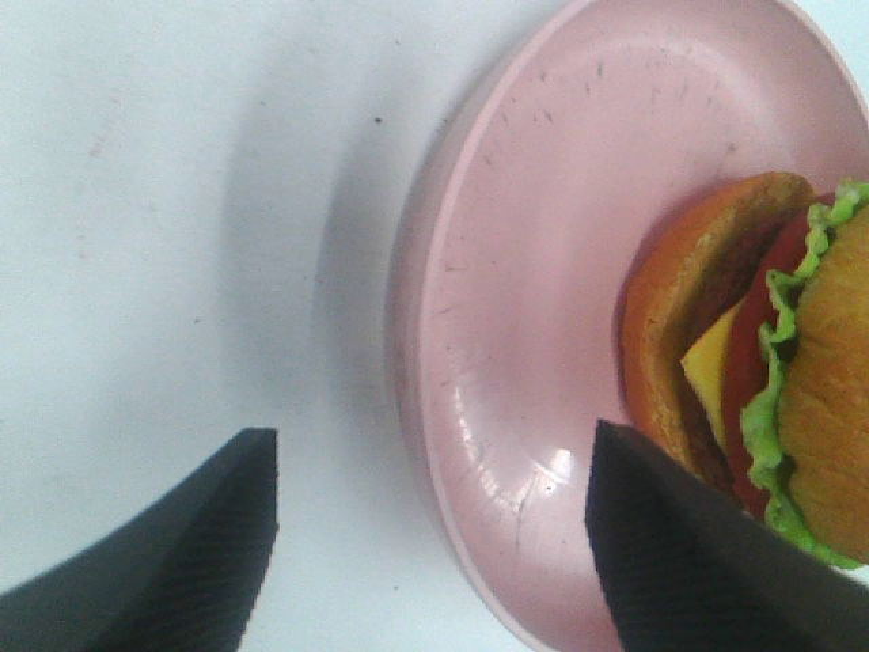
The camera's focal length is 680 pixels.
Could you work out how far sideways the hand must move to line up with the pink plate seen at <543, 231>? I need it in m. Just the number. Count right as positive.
0.035
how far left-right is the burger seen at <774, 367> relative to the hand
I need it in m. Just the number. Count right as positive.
0.086
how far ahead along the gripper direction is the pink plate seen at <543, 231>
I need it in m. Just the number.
0.096
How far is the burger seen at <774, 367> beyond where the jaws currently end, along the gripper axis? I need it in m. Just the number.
0.051
